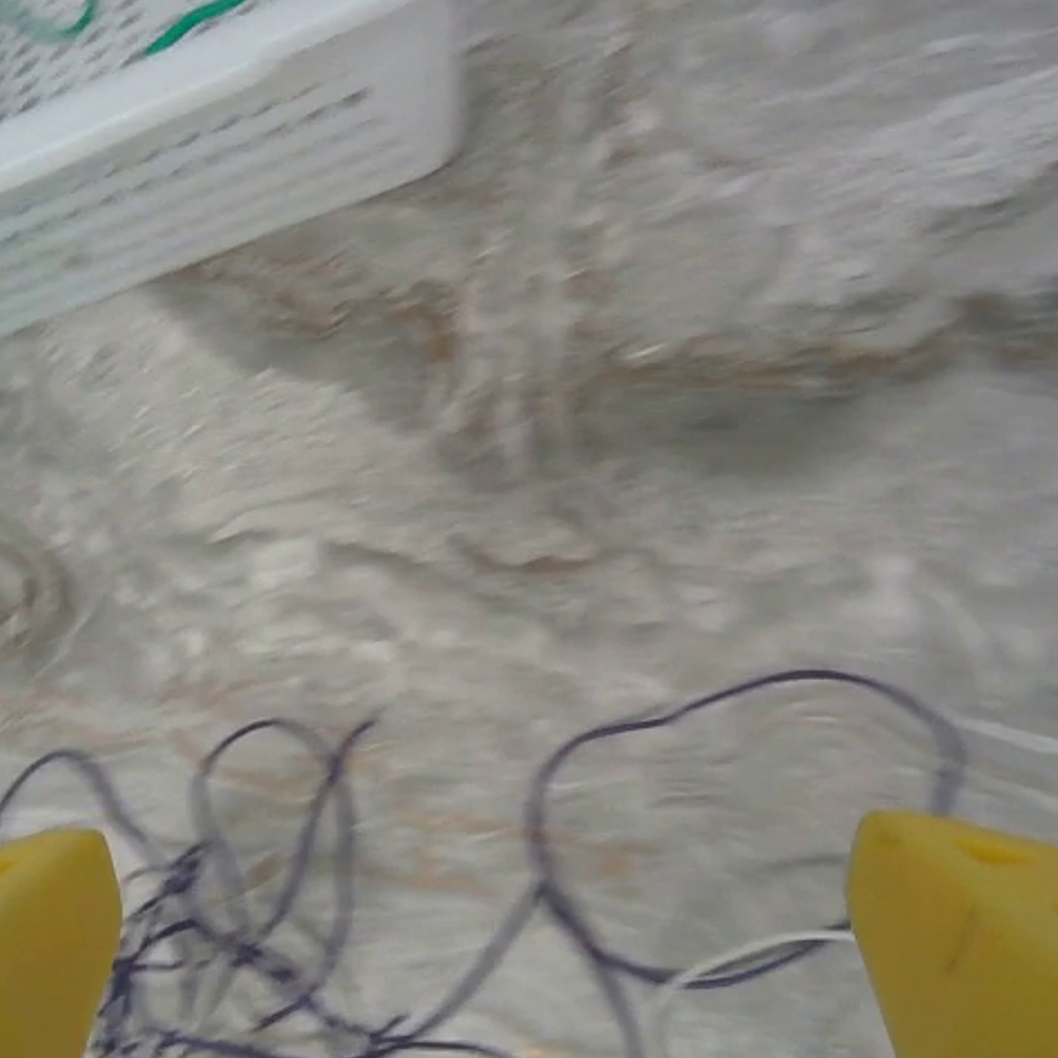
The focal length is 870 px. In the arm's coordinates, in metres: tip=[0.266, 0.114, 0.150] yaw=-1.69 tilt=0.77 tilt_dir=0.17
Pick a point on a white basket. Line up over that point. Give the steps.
White basket: pixel (114, 170)
Where the gripper would land: (626, 818)
Error right in the image ≈ -0.110 m
Error up in the image ≈ 0.161 m
Image right, in the arm's axes = (cos(yaw), sin(yaw)) = (cos(-1.69), sin(-1.69)) = (-0.119, -0.993)
Image up, in the arm's axes = (-sin(yaw), cos(yaw)) = (0.993, -0.119)
Move = error right · image right + error up · image up = -0.110 · (-0.119, -0.993) + 0.161 · (0.993, -0.119) = (0.173, 0.090) m
Target = tip + move = (0.266, 0.114) + (0.173, 0.090) = (0.439, 0.204) m
Length of the move = √(0.173² + 0.090²) = 0.195 m
Lined up before the move (within 0.02 m)? 0.195 ≥ 0.02, so no
